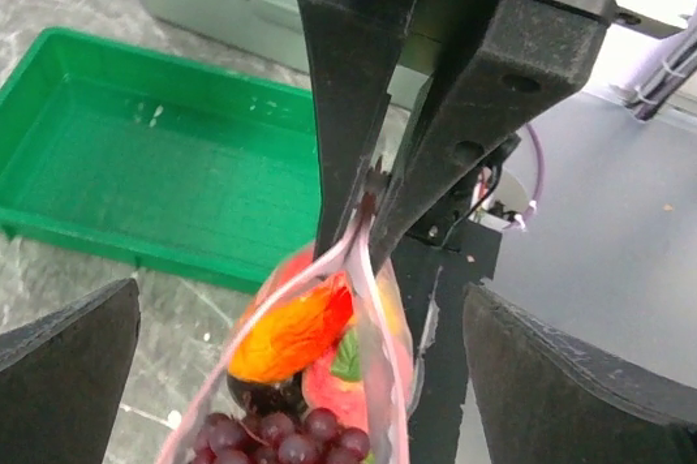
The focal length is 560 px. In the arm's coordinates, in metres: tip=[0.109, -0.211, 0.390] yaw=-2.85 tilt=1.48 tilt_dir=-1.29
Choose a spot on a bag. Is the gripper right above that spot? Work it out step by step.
Bag: pixel (283, 458)
Spot straight below the gripper: (250, 452)
Offset right in the image ≈ 0.018 m
Offset up in the image ≈ -0.004 m
Image right, in the arm's axes = (cos(yaw), sin(yaw)) = (cos(-2.85), sin(-2.85)) = (-0.958, -0.287)
Image up, in the arm's axes = (-sin(yaw), cos(yaw)) = (0.287, -0.958)
Move = offset right × image right + offset up × image up = 0.018 × (-0.958, -0.287) + (-0.004) × (0.287, -0.958) = (-0.018, -0.001) m
Target = tip + move = (0.109, -0.211) + (-0.018, -0.001) = (0.091, -0.212) m
Distance to move = √((-0.018)² + (-0.001)²) = 0.018 m
Lined up (within 0.02 m)? 0.018 < 0.02, so yes
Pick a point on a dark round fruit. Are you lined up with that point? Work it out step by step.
Dark round fruit: pixel (232, 462)
Spot straight below the gripper: (250, 452)
Offset right in the image ≈ -0.009 m
Offset up in the image ≈ -0.007 m
Image right, in the arm's axes = (cos(yaw), sin(yaw)) = (cos(-2.85), sin(-2.85)) = (-0.958, -0.287)
Image up, in the arm's axes = (-sin(yaw), cos(yaw)) = (0.287, -0.958)
Move = offset right × image right + offset up × image up = -0.009 × (-0.958, -0.287) + (-0.007) × (0.287, -0.958) = (0.007, 0.009) m
Target = tip + move = (0.109, -0.211) + (0.007, 0.009) = (0.116, -0.202) m
Distance to move = √(0.007² + 0.009²) = 0.011 m
Lined up (within 0.02 m)? 0.011 < 0.02, so yes
